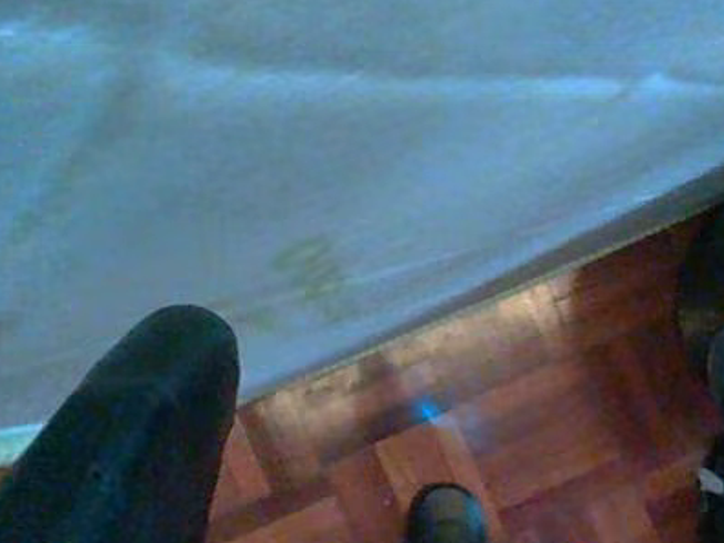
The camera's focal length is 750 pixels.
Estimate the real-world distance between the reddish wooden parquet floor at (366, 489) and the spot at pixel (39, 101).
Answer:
22.4 in
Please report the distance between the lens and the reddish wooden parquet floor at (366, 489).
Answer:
24.4 in
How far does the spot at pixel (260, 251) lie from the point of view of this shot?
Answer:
7.1 in
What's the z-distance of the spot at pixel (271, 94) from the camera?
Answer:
4.3 in
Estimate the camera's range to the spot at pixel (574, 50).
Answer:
5.5 in
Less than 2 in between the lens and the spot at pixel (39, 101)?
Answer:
no
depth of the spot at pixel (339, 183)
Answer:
6.2 in
